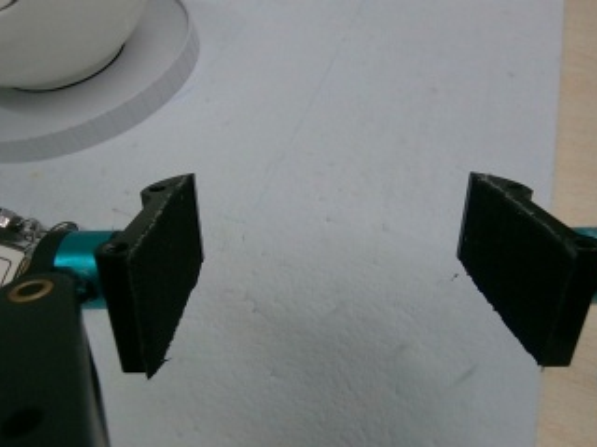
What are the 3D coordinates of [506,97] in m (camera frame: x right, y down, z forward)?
(0.110, -0.067, 0.214)

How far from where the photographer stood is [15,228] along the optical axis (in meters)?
0.171

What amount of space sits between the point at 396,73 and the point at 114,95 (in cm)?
15.7

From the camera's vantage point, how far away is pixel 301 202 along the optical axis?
0.606 feet

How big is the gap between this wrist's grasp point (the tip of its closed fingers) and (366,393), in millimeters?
58

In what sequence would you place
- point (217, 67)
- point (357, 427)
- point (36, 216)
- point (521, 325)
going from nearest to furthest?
point (521, 325) → point (357, 427) → point (36, 216) → point (217, 67)

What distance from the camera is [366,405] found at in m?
0.134

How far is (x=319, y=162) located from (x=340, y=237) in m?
0.044

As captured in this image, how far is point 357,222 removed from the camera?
176 mm

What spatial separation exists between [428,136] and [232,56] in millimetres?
134

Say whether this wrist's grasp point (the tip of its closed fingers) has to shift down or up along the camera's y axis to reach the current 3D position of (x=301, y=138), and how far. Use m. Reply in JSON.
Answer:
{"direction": "up", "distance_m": 0.050}

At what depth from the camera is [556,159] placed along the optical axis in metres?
0.205

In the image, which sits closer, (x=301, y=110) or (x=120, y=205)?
(x=120, y=205)

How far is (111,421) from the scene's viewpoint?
13.6 centimetres

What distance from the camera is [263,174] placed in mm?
196

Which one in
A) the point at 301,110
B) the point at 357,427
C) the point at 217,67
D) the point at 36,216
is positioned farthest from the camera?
the point at 217,67

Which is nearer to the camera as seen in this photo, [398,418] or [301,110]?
[398,418]

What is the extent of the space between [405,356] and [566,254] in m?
0.082

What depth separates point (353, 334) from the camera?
148 mm

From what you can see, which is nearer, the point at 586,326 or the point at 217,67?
the point at 586,326

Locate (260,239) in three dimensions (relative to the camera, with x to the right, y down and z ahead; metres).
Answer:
(-0.016, 0.007, 0.175)

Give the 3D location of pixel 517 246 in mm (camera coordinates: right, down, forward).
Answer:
(46, 5, 86)

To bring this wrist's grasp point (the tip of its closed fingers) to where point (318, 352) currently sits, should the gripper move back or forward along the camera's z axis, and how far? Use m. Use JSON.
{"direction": "forward", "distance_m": 0.033}

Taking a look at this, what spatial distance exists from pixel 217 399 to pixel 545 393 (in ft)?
0.351

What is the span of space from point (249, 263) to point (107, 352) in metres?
0.062

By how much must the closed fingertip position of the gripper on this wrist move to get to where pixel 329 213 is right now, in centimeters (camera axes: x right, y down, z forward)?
(0.5, -1.1, 6.7)

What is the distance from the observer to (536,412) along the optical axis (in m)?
0.127
